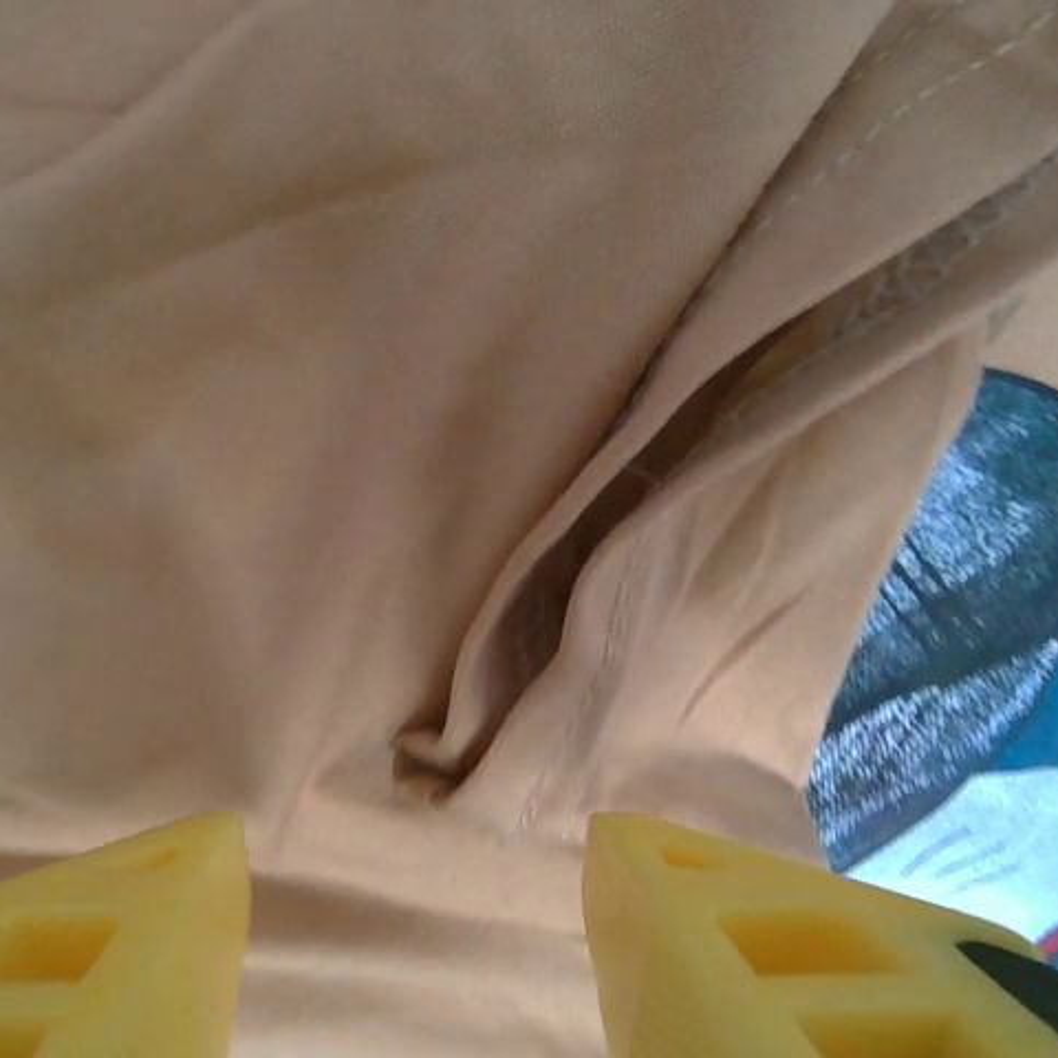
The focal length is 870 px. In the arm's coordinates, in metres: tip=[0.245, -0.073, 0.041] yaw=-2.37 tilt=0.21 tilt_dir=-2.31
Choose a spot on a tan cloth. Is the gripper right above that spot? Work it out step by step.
Tan cloth: pixel (373, 428)
Where the gripper would land: (376, 727)
Gap right in the image ≈ 0.001 m
Gap up in the image ≈ 0.041 m
Image right, in the arm's axes = (cos(yaw), sin(yaw)) = (cos(-2.37), sin(-2.37)) = (-0.717, -0.697)
Image up, in the arm's axes = (-sin(yaw), cos(yaw)) = (0.697, -0.717)
Move = gap right * image right + gap up * image up = 0.001 * (-0.717, -0.697) + 0.041 * (0.697, -0.717) = (0.028, -0.030) m
Target = tip + move = (0.245, -0.073) + (0.028, -0.030) = (0.273, -0.103) m
Distance to move = sqrt(0.028^2 + (-0.030)^2) = 0.041 m
Lined up (within 0.02 m)? 0.041 >= 0.02, so no
